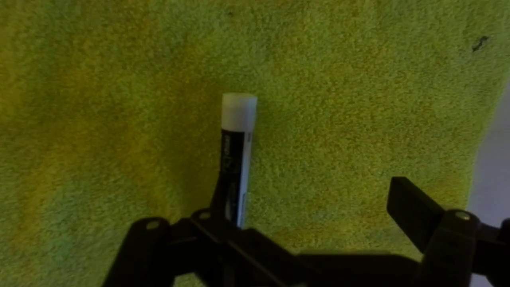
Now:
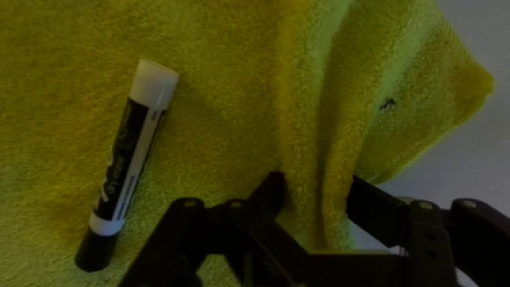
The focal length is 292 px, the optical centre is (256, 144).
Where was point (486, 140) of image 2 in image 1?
out of view
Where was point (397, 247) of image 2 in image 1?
on the gripper
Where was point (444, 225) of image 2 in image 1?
on the gripper
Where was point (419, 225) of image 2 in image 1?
on the gripper
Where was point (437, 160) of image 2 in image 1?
out of view
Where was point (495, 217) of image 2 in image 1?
on the gripper
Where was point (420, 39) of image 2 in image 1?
out of view
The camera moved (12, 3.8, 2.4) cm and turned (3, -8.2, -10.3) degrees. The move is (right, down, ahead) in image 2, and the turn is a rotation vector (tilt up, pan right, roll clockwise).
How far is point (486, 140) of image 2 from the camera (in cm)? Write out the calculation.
Match in image 1: out of view, so can't triangulate
Depth by eye ≈ 15.2 cm
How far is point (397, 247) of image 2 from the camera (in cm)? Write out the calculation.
Match in image 1: it moves with the camera, so can't triangulate
Depth by eye ≈ 8.9 cm
